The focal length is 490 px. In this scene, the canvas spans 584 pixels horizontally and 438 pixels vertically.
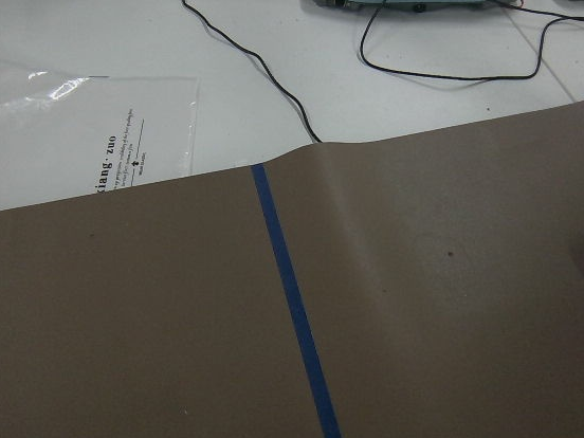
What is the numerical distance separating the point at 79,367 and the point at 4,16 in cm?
58.2

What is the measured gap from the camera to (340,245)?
1.197ft

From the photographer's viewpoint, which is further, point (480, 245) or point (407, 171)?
point (407, 171)

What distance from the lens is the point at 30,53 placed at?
63.1 cm

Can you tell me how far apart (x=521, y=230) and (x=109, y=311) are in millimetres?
306

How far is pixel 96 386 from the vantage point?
306 millimetres

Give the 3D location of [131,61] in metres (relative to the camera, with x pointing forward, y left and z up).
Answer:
(0.626, 0.204, 0.200)

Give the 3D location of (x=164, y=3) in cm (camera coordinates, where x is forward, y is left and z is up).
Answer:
(69.3, 17.9, 30.2)

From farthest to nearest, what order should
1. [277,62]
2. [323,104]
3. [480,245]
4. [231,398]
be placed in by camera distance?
1. [277,62]
2. [323,104]
3. [480,245]
4. [231,398]

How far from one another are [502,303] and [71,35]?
0.616 metres

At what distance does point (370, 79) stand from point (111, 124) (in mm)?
315

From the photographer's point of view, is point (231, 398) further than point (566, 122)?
No

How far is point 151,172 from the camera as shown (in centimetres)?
52.5

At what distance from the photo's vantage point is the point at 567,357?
0.323 metres

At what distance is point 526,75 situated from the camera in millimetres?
626

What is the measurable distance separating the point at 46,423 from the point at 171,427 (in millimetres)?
78

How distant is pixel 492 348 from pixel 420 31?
48.2 centimetres

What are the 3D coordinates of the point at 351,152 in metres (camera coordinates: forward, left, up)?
(0.412, -0.050, 0.055)

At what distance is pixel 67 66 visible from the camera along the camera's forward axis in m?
0.619

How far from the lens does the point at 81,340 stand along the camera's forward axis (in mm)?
323

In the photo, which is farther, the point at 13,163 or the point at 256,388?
the point at 13,163

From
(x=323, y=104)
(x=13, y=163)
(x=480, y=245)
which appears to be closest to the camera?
(x=480, y=245)

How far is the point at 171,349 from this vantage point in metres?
0.320
